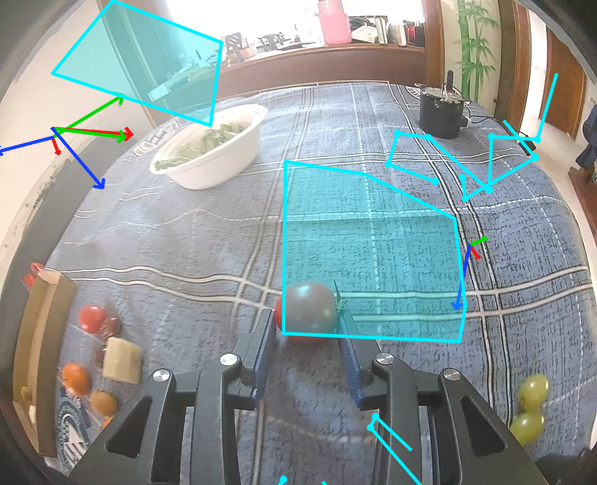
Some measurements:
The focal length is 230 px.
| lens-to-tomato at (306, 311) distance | 10.7 cm |
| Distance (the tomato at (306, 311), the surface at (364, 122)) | 26.6 cm |
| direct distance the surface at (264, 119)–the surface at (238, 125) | 12.0 cm |
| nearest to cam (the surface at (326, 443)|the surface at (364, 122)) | the surface at (326, 443) |
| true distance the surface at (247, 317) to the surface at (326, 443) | 9.0 cm |
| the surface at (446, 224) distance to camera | 14.8 cm |
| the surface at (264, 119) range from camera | 32.6 cm |
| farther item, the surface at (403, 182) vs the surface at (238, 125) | the surface at (238, 125) |
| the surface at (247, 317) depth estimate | 14.0 cm |
